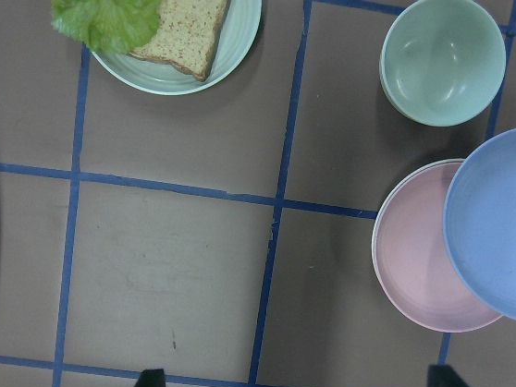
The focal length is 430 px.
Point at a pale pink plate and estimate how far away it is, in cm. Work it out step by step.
Position in the image: (417, 276)
Opposite edges: (409, 175), (447, 330)
Size in pixels = √((447 - 409)² + (330 - 175)²) = 160 px
True size ≈ 19.6 cm
Distance = focal length · true size / size in pixels = 430 · 19.6 / 160 = 52.7 cm
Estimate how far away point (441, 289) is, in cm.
53.7
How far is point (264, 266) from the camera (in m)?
0.532
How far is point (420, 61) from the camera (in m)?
0.501
